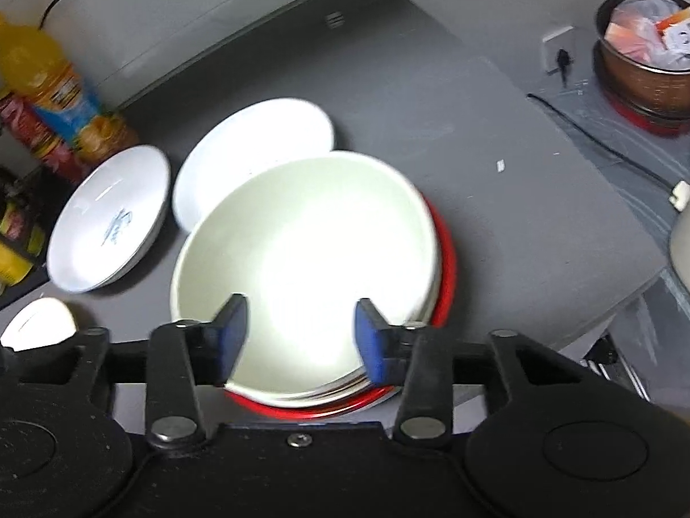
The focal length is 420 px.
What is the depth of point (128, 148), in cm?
49.0
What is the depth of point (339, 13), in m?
0.522
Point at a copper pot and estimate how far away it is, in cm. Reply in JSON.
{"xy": [627, 73], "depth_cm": 44.8}
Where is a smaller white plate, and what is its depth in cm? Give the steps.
Position in the image: (267, 135)
Edges: (173, 195), (321, 109)
Span in the image = √((321 − 173)² + (195 − 109)²) = 171 px
True span ≈ 16.6 cm
Depth = focal length × true span ÷ span in the image = 420 × 16.6 ÷ 171 = 40.8 cm
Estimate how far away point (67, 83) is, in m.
0.439
